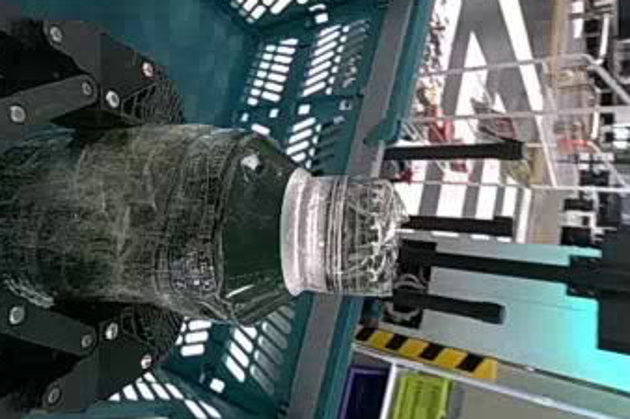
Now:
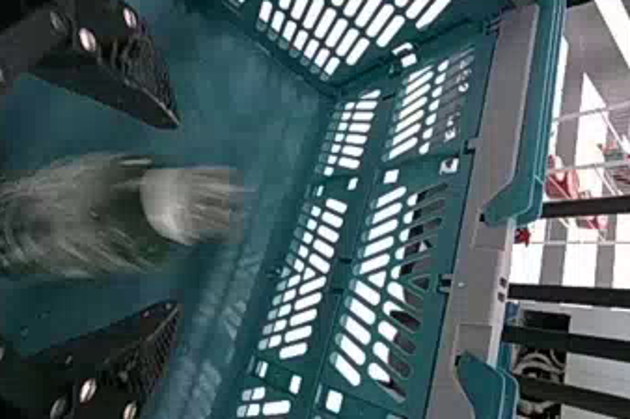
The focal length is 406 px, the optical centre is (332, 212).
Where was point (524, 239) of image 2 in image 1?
[407, 178]
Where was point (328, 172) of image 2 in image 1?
[252, 102]
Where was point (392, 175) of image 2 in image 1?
[305, 109]
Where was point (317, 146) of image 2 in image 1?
[242, 79]
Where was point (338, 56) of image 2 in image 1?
[264, 5]
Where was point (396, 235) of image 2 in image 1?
[307, 152]
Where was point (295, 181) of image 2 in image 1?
[224, 107]
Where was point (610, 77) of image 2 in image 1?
[492, 38]
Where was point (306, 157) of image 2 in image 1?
[233, 88]
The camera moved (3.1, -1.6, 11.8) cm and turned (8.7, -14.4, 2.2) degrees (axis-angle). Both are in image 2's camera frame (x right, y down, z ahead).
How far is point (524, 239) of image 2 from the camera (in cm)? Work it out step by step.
Match in image 1: (407, 178)
Lens distortion: small
Corrected for the turn = (407, 178) rotated by (-8.7, 14.4, -2.2) degrees = (520, 235)
Shift in x = 520 - 524 = -4 px, too small to triangulate
Depth ≈ 211.3 cm
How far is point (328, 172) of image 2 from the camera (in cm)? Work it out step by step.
Match in image 1: (252, 102)
Lens distortion: small
Corrected for the turn = (252, 102) rotated by (-8.7, 14.4, -2.2) degrees = (353, 169)
Shift in x = 353 - 328 = 25 px
Pixels from centre = 353 - 332 = 21 px
Depth = (focal length * move right - pixels from centre * move ahead) / shift = (406 * 3.1 - 21 * 11.8) / 25 = (1258.6 - 247.8) / 25 = 1010.8 / 25 = 40.4 cm
